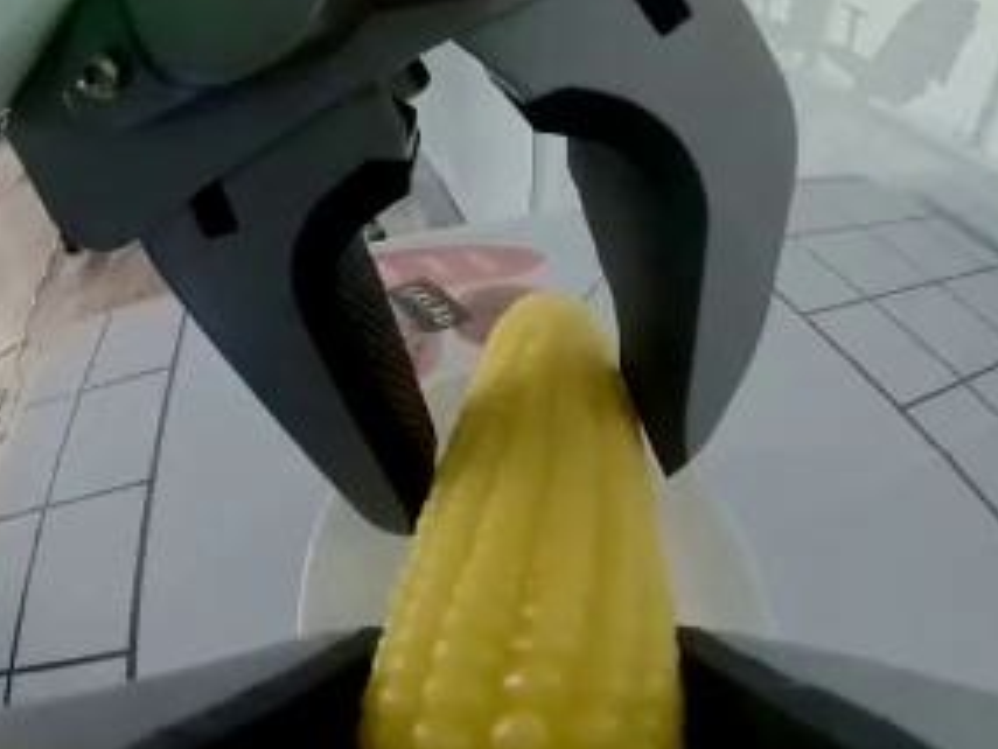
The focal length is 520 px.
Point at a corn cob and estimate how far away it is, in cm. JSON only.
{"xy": [520, 708], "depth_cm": 4.9}
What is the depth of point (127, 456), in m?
0.176
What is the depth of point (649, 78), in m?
0.087
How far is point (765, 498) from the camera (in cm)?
16.8
